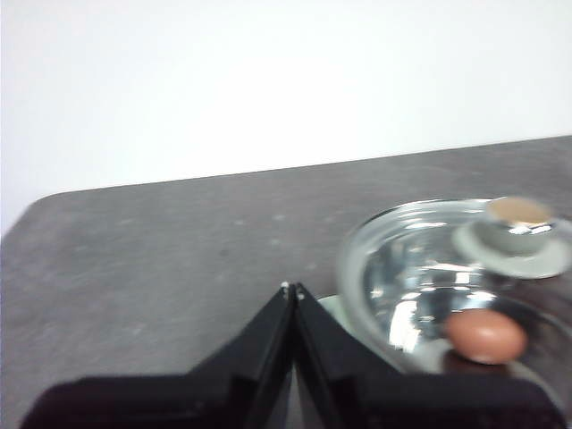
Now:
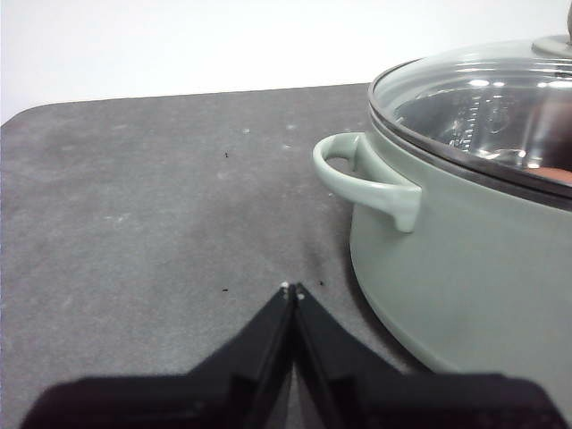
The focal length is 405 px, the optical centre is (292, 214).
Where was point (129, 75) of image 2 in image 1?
[129, 165]
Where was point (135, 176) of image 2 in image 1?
[143, 280]
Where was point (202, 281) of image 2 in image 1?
hidden
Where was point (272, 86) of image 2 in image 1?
[259, 166]
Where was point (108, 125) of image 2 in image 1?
[114, 219]
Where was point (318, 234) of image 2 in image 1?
hidden
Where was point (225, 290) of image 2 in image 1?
hidden
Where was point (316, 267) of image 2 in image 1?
hidden
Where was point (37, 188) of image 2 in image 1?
[57, 296]
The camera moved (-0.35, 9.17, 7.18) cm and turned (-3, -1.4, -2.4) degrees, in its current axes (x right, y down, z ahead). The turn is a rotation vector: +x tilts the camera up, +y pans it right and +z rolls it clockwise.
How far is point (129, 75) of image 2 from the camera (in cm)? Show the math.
Same point in image 1: (129, 165)
Lens distortion: small
Without the rotation = (129, 165) rotated by (3, 1.4, 2.4) degrees = (142, 137)
Shift in y = 137 − 75 = 62 px
Pixels from centre = 137 − 214 = -77 px
Depth = (focal length × move down − pixels from centre × move ahead) ÷ shift = (405 × 9.17 − (-77) × 7.18) ÷ 62 = (3713.85 − (-552.86)) ÷ 62 = 4266.71 ÷ 62 = 68.8 cm
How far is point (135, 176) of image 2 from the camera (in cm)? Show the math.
Same point in image 1: (143, 280)
Lens distortion: small
Without the rotation = (143, 280) rotated by (3, 1.4, 2.4) degrees = (153, 252)
Shift in y = 252 − 176 = 76 px
Pixels from centre = 252 − 214 = 38 px
Depth = (focal length × move down − pixels from centre × move ahead) ÷ shift = (405 × 9.17 − 38 × 7.18) ÷ 76 = (3713.85 − 272.84) ÷ 76 = 3441.01 ÷ 76 = 45.3 cm
